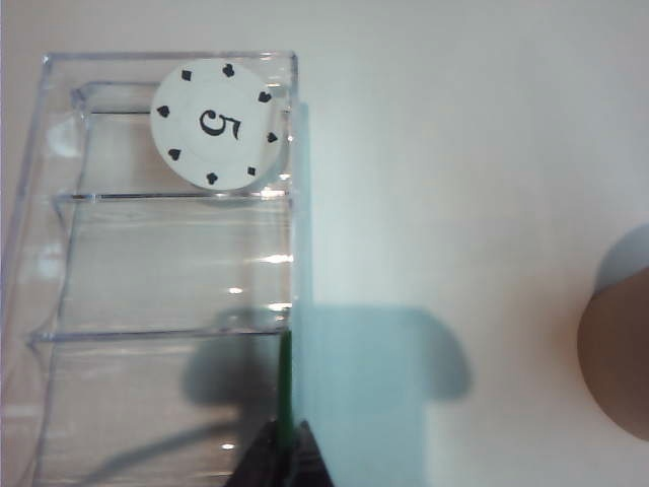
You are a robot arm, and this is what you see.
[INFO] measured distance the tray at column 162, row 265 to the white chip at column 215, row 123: 5 centimetres.
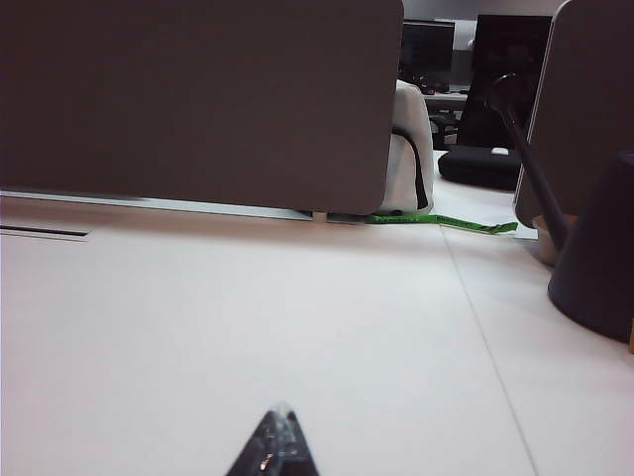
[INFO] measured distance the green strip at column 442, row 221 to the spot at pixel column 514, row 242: 12 centimetres.
